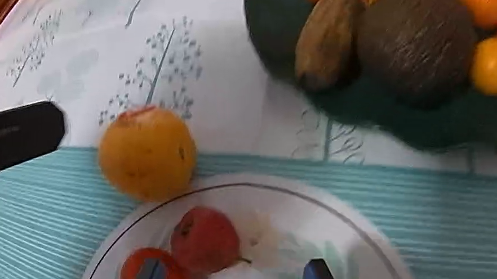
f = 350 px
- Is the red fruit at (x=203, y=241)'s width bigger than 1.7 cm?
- Yes
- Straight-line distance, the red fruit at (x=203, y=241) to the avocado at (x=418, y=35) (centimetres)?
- 14 cm
